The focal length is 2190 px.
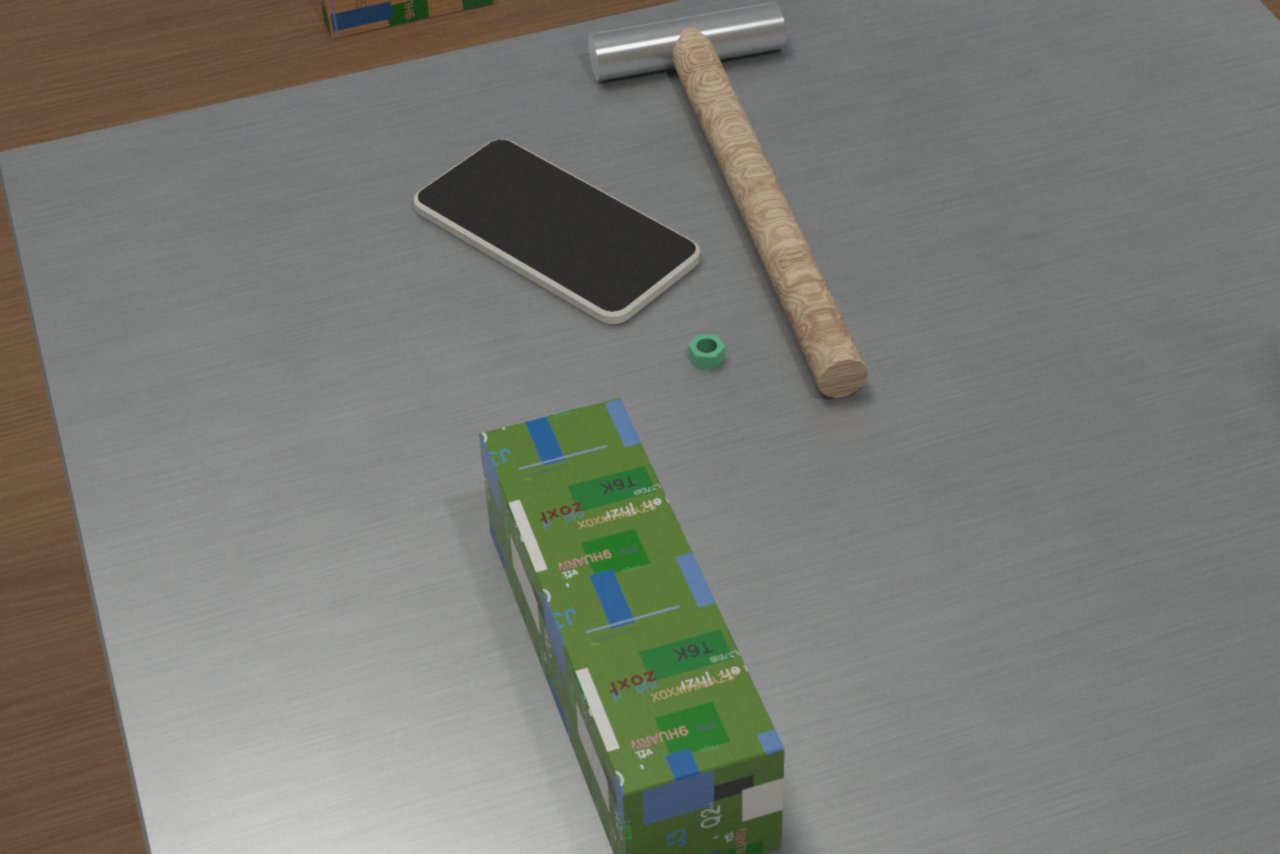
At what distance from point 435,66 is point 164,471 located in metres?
0.337

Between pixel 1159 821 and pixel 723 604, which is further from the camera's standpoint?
pixel 723 604

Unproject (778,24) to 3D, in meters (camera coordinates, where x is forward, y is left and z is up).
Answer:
(1.250, -0.079, 0.230)

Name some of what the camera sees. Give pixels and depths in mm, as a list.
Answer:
- box (631, 639): 879 mm
- nut (706, 345): 1091 mm

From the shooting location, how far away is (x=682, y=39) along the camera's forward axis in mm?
1238

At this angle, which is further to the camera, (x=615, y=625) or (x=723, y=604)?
(x=723, y=604)

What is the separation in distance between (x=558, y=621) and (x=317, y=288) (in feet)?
1.049

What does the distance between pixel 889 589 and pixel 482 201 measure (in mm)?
332

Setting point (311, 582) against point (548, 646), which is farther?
point (311, 582)

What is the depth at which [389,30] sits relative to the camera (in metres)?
2.740

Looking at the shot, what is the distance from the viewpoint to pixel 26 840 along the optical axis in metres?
1.909

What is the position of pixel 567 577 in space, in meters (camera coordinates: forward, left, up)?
(0.903, 0.030, -0.062)

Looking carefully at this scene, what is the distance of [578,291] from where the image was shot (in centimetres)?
111.5

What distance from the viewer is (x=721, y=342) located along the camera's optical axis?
1086mm

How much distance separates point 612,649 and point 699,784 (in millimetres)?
70

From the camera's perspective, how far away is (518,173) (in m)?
1.183

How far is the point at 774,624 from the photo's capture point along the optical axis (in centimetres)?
97.0

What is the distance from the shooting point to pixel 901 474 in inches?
40.60
